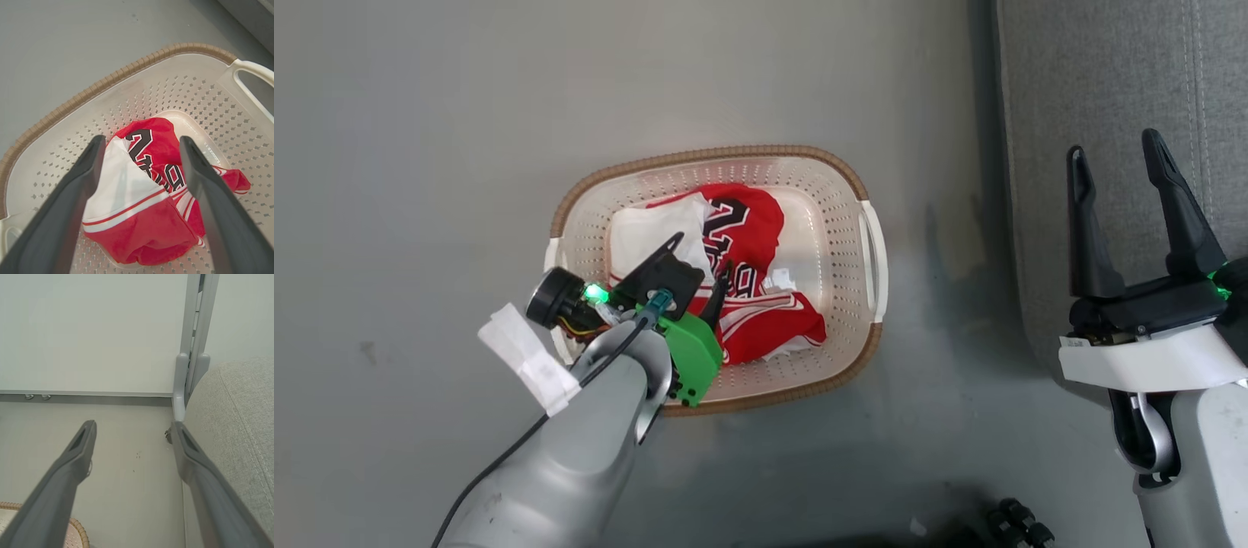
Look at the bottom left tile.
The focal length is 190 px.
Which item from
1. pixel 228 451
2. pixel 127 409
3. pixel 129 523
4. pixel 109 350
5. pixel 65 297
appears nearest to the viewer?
pixel 228 451

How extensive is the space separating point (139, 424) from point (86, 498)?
318 mm

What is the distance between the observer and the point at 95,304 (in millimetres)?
558

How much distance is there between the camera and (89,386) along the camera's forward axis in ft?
2.45

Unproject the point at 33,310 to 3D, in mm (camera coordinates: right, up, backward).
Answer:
(-335, 326, -577)

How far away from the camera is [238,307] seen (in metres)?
0.54

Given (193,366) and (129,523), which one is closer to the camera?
(129,523)

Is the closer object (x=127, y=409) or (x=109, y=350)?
(x=109, y=350)

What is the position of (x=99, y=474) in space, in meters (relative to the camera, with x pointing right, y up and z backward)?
(-0.112, -0.189, -0.555)

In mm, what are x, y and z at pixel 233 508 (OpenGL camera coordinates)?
(32, -32, -62)

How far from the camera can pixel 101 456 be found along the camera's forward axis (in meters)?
0.60

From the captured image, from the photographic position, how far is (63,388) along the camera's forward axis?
765mm

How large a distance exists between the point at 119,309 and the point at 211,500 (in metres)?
0.61

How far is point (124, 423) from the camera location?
71.8 cm

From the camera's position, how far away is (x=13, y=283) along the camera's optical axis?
53.1 centimetres

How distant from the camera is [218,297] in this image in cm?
52.5

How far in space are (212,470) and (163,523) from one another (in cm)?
44.6

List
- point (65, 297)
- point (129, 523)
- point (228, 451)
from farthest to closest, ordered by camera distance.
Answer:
point (65, 297) > point (129, 523) > point (228, 451)

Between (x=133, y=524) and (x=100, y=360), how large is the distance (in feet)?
1.71

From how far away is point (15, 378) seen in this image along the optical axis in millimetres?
749

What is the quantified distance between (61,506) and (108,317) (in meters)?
0.61

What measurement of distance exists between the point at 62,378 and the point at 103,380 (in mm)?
169

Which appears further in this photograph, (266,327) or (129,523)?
(266,327)
